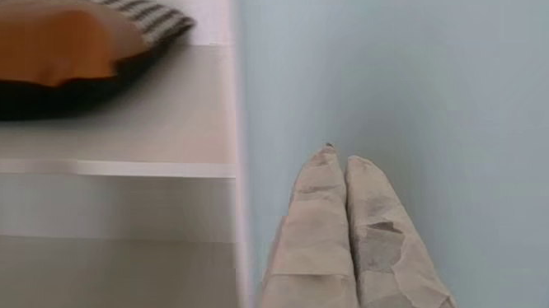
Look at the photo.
Operator: Is pixel x=499, y=258 further away from the camera than pixel x=64, y=192? Format: JSON
Robot: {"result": false}
Operator: Length of the straight line joining pixel x=42, y=87 and pixel x=397, y=132, in centimeters? Format: JSON
Robot: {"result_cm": 37.4}
Operator: What's the as-the-crow-flies distance from pixel x=64, y=192 to pixel x=392, y=133, in centimeters? Format: JSON
Robot: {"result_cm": 81.7}
Operator: Work out how far pixel x=499, y=258 is from pixel x=483, y=182. (Unit: centimeters) Format: JSON
Robot: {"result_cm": 8.5}
Operator: I want to know how far pixel x=443, y=102 is from the camera. (Unit: centimeters) Format: JSON
Robot: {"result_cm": 43.3}
Operator: In terms of depth, which comes first from the camera: pixel x=42, y=87 or pixel x=483, y=182? Format: JSON
Robot: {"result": "pixel x=483, y=182"}
Operator: Estimate the camera's range to pixel x=397, y=132. (Unit: centimeters) Format: JSON
Robot: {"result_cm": 44.8}
